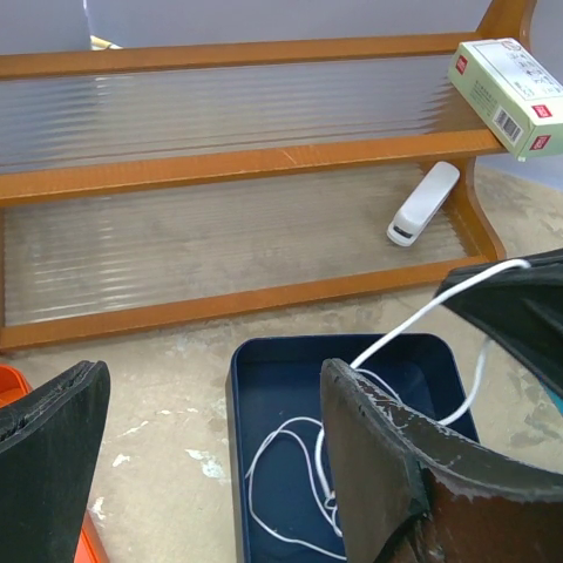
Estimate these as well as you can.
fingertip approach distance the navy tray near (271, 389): 15 cm.
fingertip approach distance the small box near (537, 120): 25 cm.
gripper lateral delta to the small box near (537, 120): 22 cm to the right.
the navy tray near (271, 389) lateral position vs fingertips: 4 cm to the right.
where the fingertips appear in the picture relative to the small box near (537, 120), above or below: Below.
